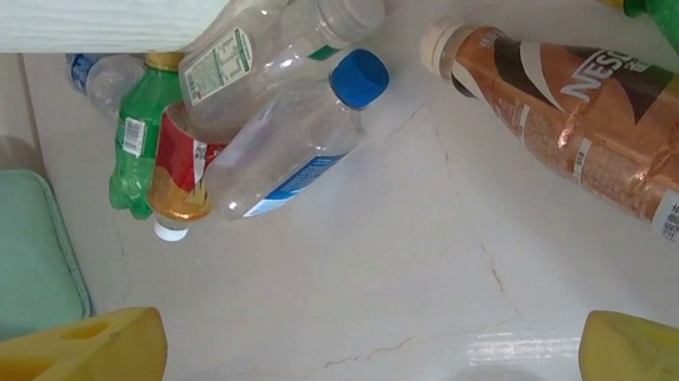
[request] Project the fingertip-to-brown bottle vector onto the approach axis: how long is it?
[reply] ~99 mm
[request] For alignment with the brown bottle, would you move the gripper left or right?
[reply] right
